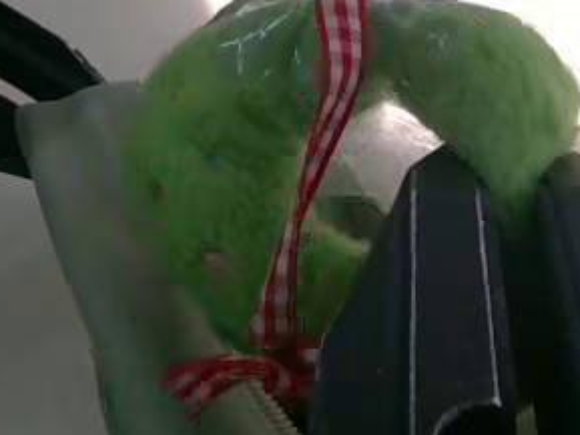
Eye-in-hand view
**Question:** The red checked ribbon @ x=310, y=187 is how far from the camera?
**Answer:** 108 millimeters

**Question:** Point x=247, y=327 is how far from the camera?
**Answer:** 120 millimeters

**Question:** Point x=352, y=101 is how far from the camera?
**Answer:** 102 millimeters

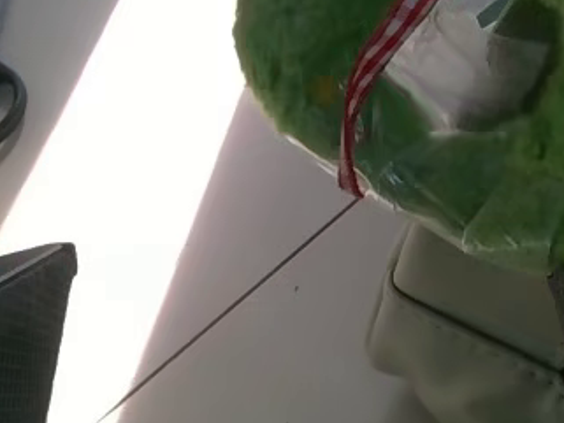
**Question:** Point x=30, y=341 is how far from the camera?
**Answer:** 80 millimeters

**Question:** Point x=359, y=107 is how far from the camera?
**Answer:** 96 millimeters

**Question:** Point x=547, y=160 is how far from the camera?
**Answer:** 91 millimeters

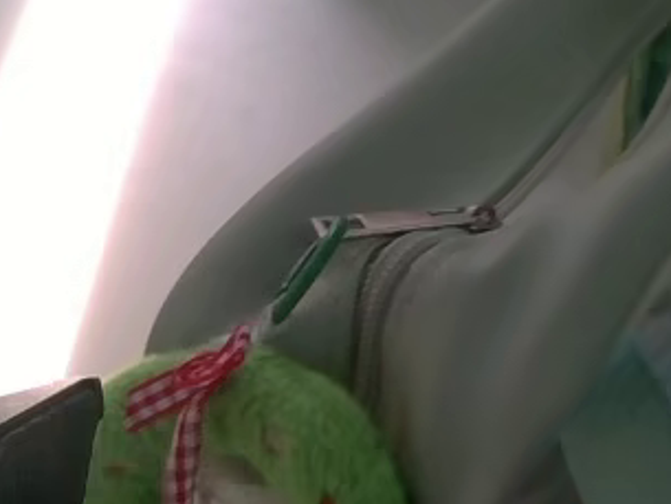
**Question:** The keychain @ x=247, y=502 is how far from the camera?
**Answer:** 146 millimeters

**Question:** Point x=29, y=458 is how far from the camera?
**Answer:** 78 millimeters

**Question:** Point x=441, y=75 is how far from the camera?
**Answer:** 219 millimeters

